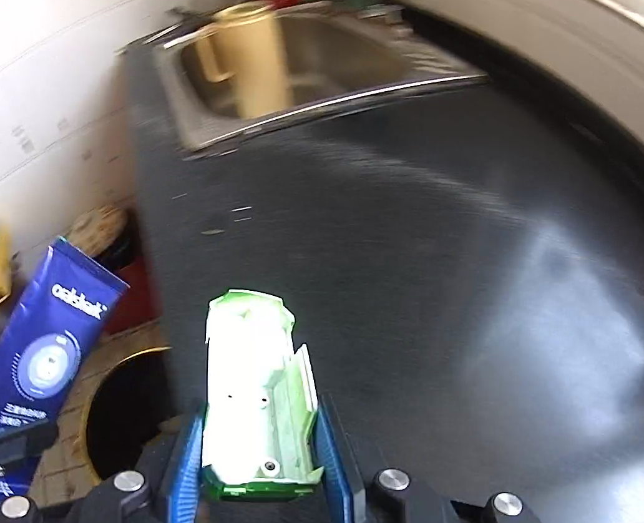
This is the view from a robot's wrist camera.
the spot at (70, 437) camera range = 90.3 centimeters
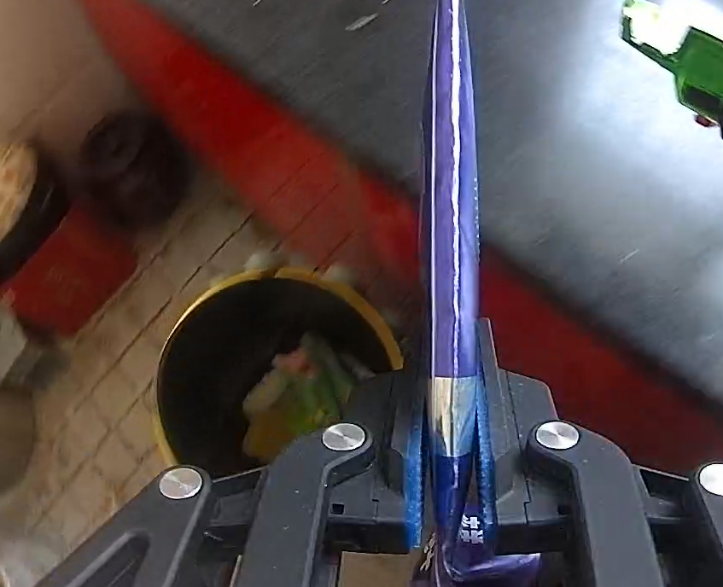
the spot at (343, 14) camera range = 25.8 centimeters
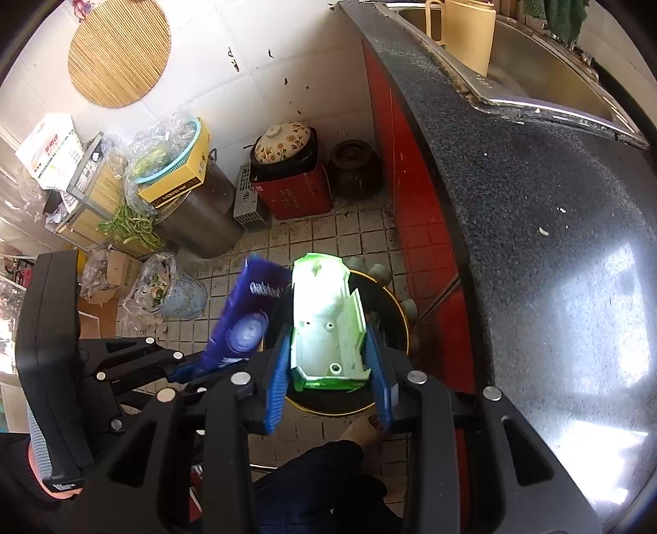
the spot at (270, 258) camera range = 104.6 centimeters
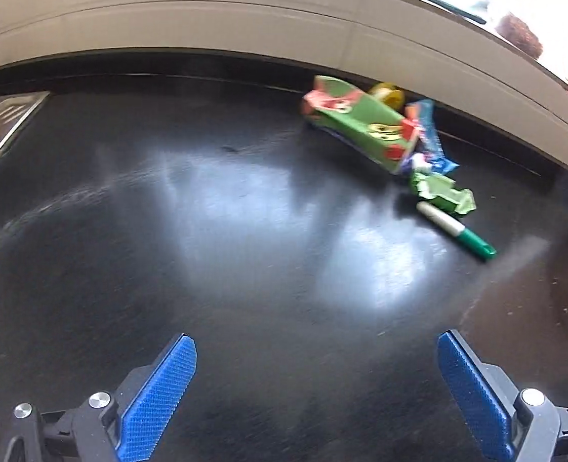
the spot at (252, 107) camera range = 36.8 centimeters
